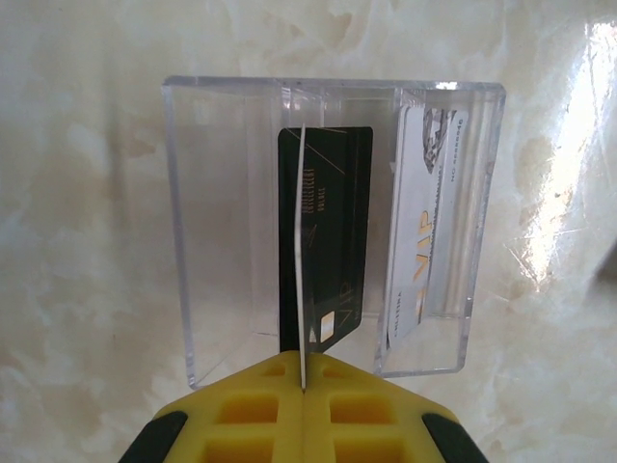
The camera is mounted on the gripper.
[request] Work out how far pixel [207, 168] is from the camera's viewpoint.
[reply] approx. 17.3 cm
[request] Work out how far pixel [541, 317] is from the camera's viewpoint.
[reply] approx. 18.4 cm
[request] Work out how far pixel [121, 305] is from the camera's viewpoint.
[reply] approx. 19.7 cm
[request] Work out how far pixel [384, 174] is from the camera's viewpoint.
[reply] approx. 16.8 cm
